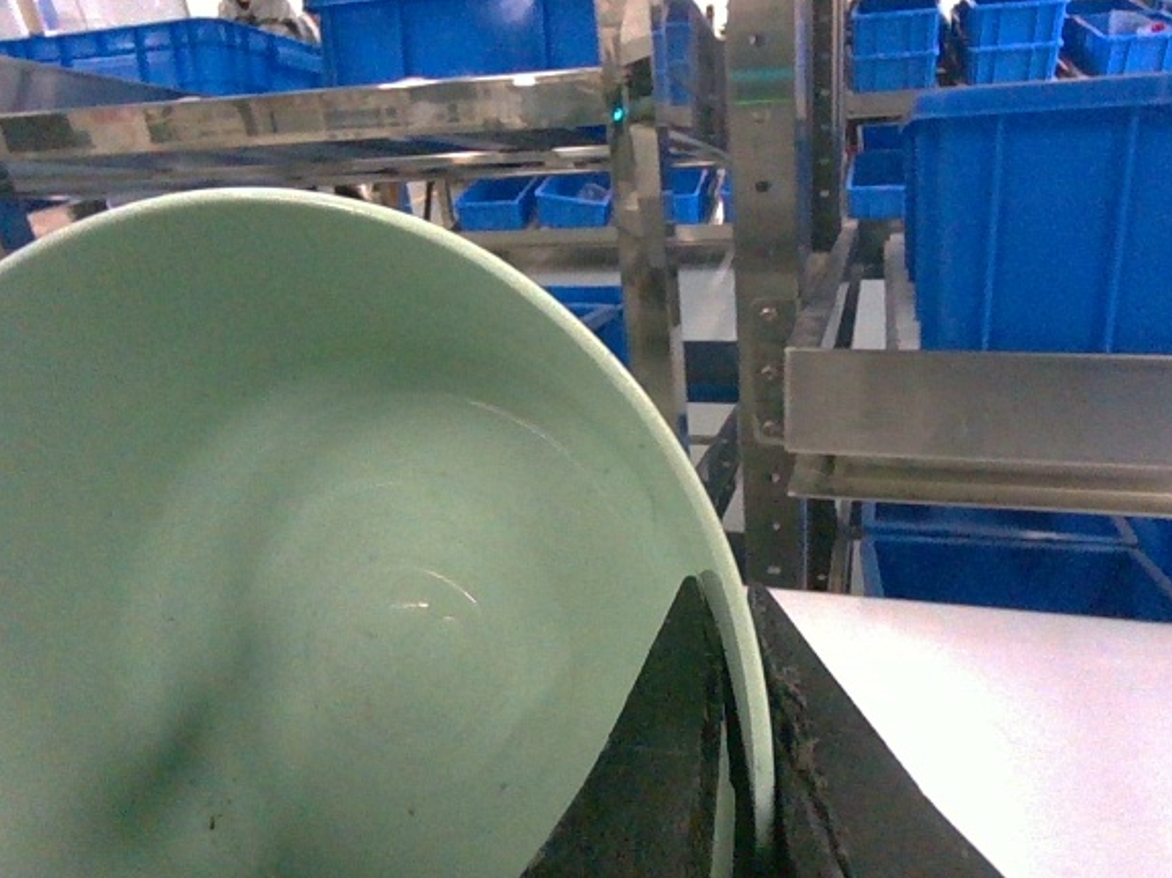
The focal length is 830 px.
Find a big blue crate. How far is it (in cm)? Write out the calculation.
Pixel: (1066, 199)
Edge pixels: (1095, 80), (1095, 350)
Size in the image = 350 - 80 = 270 px
Physical size ≈ 15.2 cm
Distance from the camera = focal length × physical size / size in the image = 830 × 15.2 / 270 = 46.7 cm
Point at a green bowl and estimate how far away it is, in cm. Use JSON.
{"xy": [344, 533], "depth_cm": 12.8}
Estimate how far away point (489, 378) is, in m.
0.109
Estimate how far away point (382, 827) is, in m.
0.125
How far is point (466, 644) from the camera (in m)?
0.124
